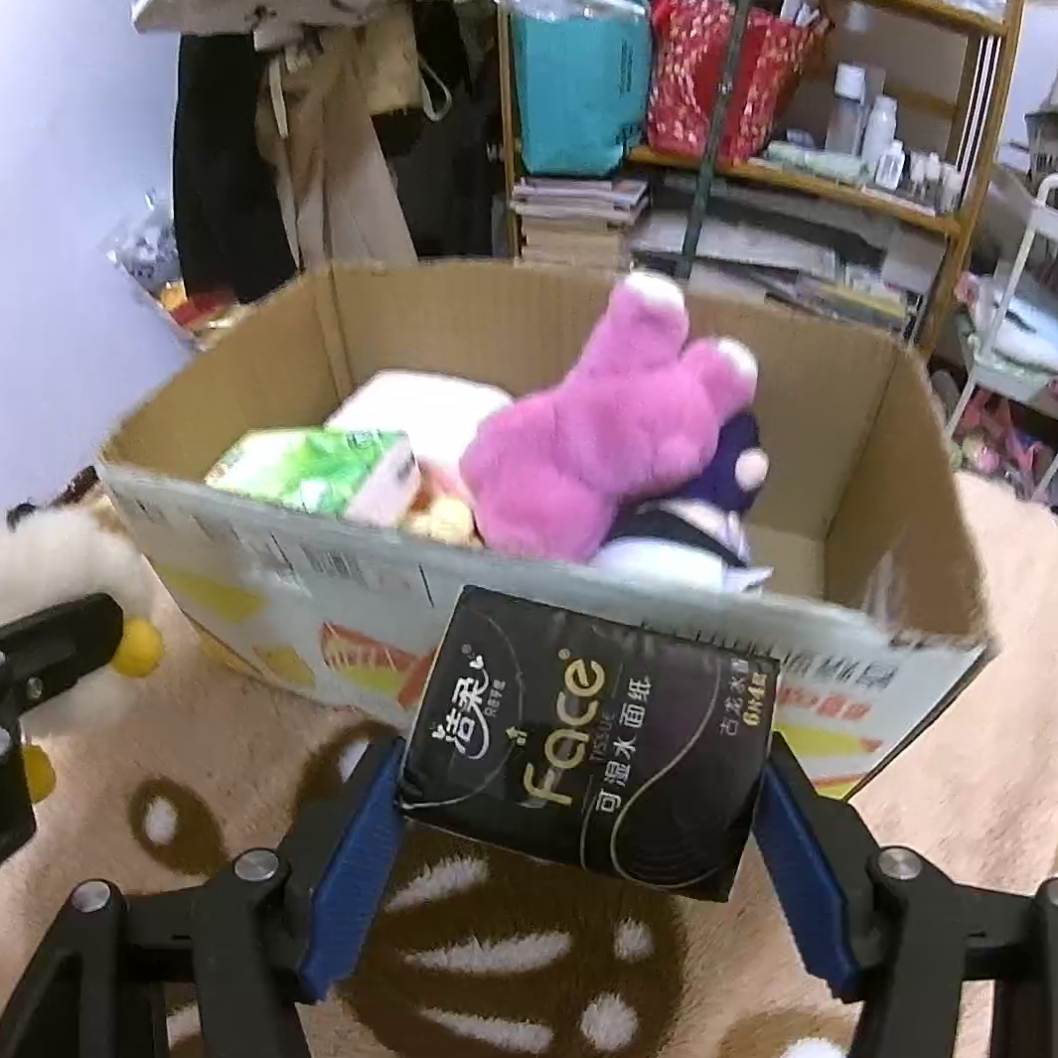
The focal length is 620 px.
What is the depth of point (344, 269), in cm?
22.4
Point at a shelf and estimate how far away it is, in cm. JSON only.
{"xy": [846, 191], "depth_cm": 64.4}
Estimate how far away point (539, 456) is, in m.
0.20
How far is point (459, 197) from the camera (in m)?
0.89
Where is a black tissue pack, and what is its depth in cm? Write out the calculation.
Pixel: (592, 746)
Endpoints: (422, 702), (758, 784)
Apparent span = sqrt((758 - 422)^2 + (784 - 702)^2) = 346 px
Real span: about 6.2 cm
Distance from the camera = focal length * real span / apparent span = 620 * 6.2 / 346 = 11.1 cm
